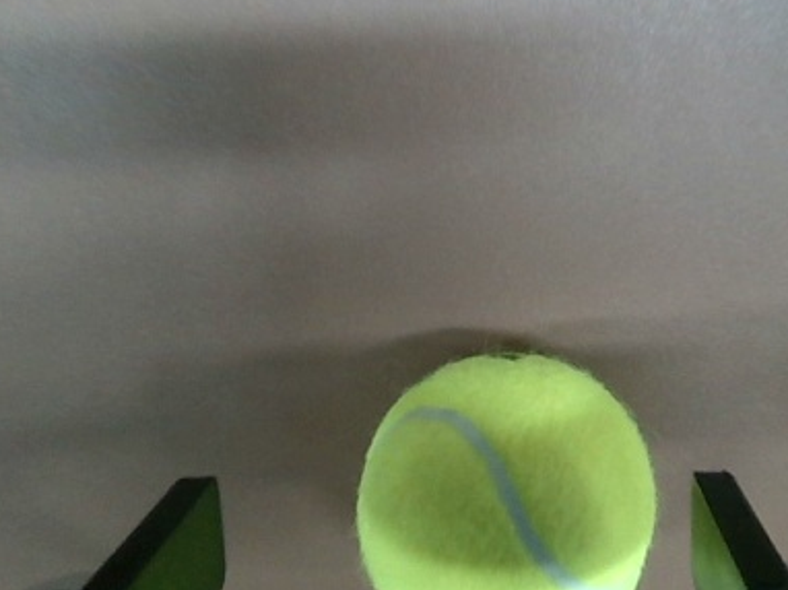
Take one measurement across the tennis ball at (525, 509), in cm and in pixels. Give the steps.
Actual span ≈ 6.1 cm
Opposite edges: (357, 509), (657, 509)
Span in the image = 657 - 357 = 300 px
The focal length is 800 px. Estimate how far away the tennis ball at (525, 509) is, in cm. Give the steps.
Distance from the camera = focal length · actual span / span in the image = 800 · 6.1 / 300 = 16.3 cm
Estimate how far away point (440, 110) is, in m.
0.189
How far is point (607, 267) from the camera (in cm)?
19.9
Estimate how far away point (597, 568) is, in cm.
15.3
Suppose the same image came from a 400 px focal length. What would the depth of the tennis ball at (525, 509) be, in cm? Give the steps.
Distance from the camera = focal length · actual span / span in the image = 400 · 6.1 / 300 = 8.1 cm
